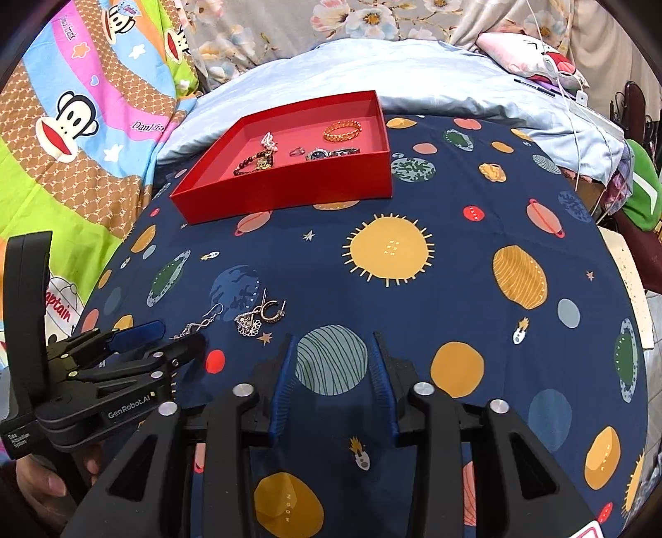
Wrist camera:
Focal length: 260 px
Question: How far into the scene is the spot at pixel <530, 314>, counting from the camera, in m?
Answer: Looks like 0.140 metres.

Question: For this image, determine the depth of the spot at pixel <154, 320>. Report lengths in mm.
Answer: Its depth is about 208 millimetres.

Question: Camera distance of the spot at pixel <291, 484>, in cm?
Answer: 11.4 centimetres, roughly.

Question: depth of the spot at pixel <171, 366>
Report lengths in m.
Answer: Roughly 0.135 metres.

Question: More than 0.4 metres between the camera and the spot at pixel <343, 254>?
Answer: no

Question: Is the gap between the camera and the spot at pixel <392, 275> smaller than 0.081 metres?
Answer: no

